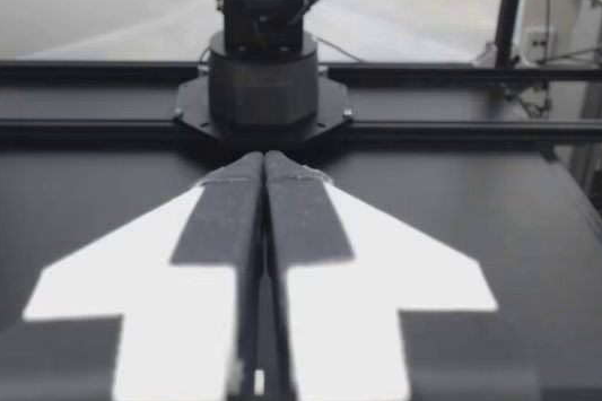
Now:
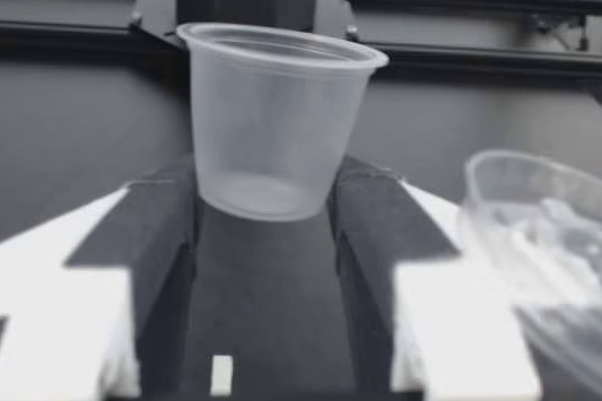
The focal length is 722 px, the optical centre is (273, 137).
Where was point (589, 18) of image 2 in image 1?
[551, 83]
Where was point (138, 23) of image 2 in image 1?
[180, 116]
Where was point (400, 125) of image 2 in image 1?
[387, 190]
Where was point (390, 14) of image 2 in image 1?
[382, 91]
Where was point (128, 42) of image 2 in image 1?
[173, 131]
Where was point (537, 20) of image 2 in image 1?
[504, 89]
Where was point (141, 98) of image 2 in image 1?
[187, 178]
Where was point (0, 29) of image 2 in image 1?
[74, 127]
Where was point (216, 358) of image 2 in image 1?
[254, 370]
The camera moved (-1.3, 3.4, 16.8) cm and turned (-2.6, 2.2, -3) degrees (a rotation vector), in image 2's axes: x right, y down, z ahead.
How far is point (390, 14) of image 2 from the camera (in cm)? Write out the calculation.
Same point in image 1: (382, 91)
Lens distortion: small
Without the rotation = (382, 91) rotated by (2.6, -2.2, 3) degrees = (357, 63)
Shift in y = 63 − 14 = 49 px
Pixels from centre = 63 − 137 = -74 px
Depth = (focal length × move down − pixels from centre × move ahead) / shift = (722 × 3.4 − (-74) × 16.8) / 49 = (2454.8 − (-1243.2)) / 49 = 3698 / 49 = 75.5 cm
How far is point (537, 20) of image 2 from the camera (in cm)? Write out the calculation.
Same point in image 1: (504, 89)
Lens distortion: small
Without the rotation = (504, 89) rotated by (2.6, -2.2, 3) degrees = (478, 68)
Shift in x = 478 − 537 = -59 px
Pixels from centre = 478 − 273 = 205 px
Depth = (focal length × move right − pixels from centre × move ahead) / shift = (722 × (-1.3) − 205 × 16.8) / (-59) = (-938.6 − 3444) / (-59) = -4382.6 / (-59) = 74.3 cm
